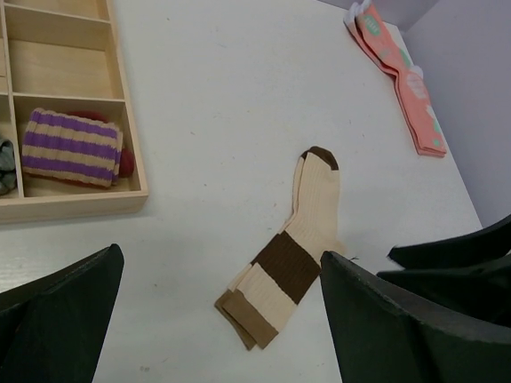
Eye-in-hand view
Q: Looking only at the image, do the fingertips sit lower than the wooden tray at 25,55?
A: Yes.
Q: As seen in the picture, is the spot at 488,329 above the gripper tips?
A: No.
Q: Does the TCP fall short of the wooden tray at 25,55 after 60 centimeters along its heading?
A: No.
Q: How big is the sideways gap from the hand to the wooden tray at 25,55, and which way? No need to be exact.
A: Left 24 centimeters.
